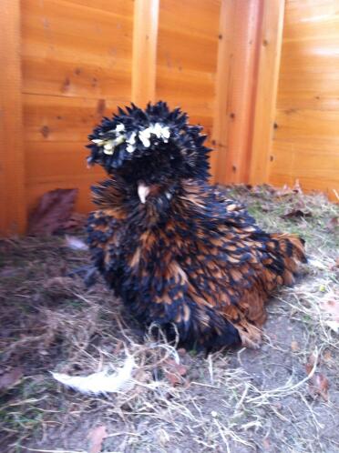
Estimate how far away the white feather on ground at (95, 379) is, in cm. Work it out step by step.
Edges: (53, 378), (134, 360)
Real size ~ 8.0 cm
Size in the image = sqrt((134 - 53)**2 + (378 - 360)**2) = 83 px
Focal length ~ 460 px
Distance = focal length * real size / size in the image = 460 * 8.0 / 83 = 44.3 cm
